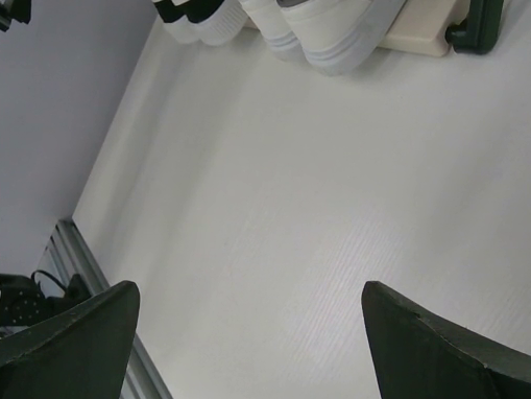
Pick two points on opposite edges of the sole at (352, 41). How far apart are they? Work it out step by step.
Real size ~ 8.9 cm
Edge pixels: (317, 68), (405, 2)
Size in pixels = sqrt((405 - 317)**2 + (68 - 2)**2) = 110 px
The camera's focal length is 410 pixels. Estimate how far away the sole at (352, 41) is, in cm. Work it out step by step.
Depth = focal length * real size / size in pixels = 410 * 8.9 / 110 = 33.2 cm
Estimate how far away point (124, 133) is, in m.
0.77
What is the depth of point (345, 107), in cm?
40.2
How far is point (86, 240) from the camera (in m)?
0.79
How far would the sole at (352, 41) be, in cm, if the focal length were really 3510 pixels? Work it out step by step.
Depth = focal length * real size / size in pixels = 3510 * 8.9 / 110 = 284.0 cm
